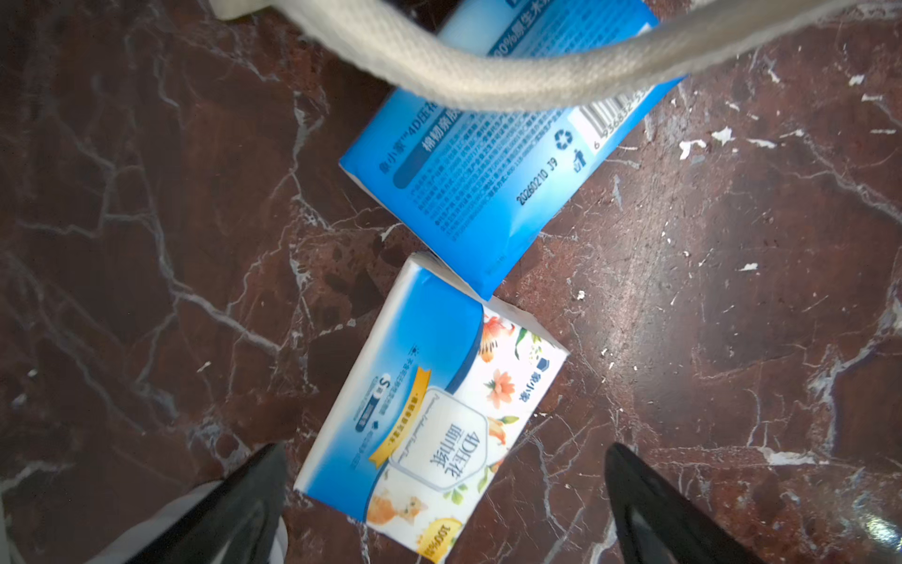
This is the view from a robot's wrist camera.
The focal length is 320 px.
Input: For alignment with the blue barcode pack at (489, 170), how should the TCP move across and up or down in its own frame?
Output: 1.7 cm right / 6.6 cm up
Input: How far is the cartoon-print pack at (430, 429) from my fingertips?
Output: ~6.3 cm
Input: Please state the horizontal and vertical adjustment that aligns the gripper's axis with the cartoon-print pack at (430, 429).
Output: 0.9 cm left / 4.3 cm down
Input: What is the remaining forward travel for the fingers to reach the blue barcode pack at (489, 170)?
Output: ~7.8 cm
